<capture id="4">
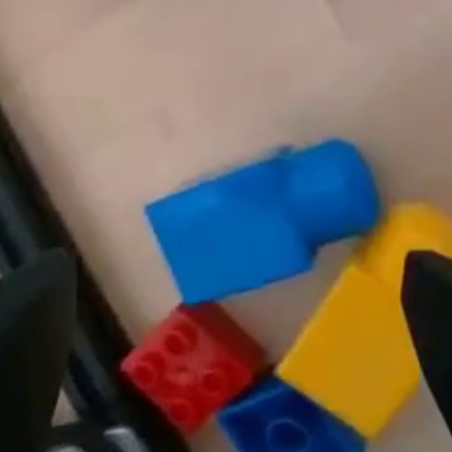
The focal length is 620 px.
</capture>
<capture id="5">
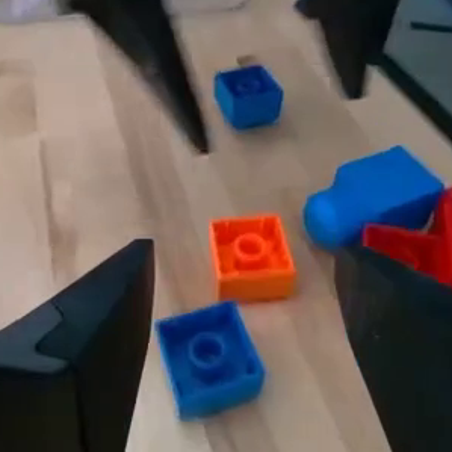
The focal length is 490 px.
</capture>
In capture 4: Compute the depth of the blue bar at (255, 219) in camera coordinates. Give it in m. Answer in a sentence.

The estimated depth of the blue bar at (255, 219) from the camera is 0.165 m.

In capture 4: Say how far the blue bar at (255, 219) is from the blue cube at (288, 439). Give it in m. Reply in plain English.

Straight-line distance, the blue bar at (255, 219) to the blue cube at (288, 439): 0.067 m.

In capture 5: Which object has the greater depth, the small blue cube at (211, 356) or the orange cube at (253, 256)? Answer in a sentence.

Of the small blue cube at (211, 356) and the orange cube at (253, 256), the camera is farther from the orange cube.

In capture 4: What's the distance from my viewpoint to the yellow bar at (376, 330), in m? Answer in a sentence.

The distance from the camera to the yellow bar at (376, 330) is 0.161 m.

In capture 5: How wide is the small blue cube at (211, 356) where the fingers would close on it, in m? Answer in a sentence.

Width-wise, the small blue cube at (211, 356) comes in at 0.033 m.

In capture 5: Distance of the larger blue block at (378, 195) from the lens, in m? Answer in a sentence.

The z-distance from the camera to the larger blue block at (378, 195) is 0.220 m.

